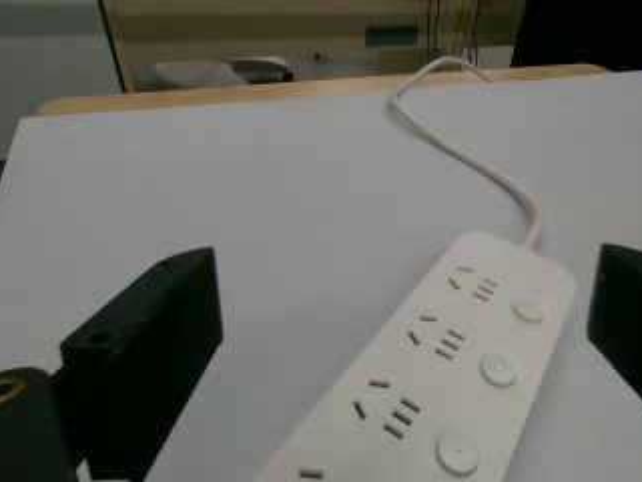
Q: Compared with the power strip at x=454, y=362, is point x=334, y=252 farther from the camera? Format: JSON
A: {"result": true}
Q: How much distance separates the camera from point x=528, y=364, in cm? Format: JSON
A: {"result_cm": 17.7}
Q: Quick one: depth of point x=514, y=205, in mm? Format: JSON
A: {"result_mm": 322}
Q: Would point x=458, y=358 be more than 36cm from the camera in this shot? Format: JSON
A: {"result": false}
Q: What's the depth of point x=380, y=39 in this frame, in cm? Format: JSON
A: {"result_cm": 152.1}
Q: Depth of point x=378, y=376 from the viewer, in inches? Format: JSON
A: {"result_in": 6.7}
